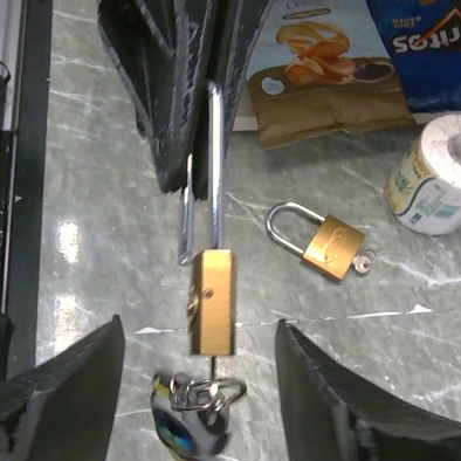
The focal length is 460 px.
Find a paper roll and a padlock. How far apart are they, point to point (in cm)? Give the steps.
Paper roll: pixel (456, 169), depth ≈ 47.0 cm
Padlock: pixel (335, 250), depth ≈ 51.6 cm
Offset across the image ≈ 14.0 cm
Depth offset = 51.6 − 47.0 = 4.6 cm
Distance = √(offset across the image² + depth offset²) = √(14.0² + 4.6²) = 14.7 cm
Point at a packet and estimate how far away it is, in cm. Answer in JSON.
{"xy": [321, 73], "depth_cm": 55.4}
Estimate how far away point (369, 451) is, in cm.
6.0
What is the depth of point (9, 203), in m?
0.533
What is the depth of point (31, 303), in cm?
48.9
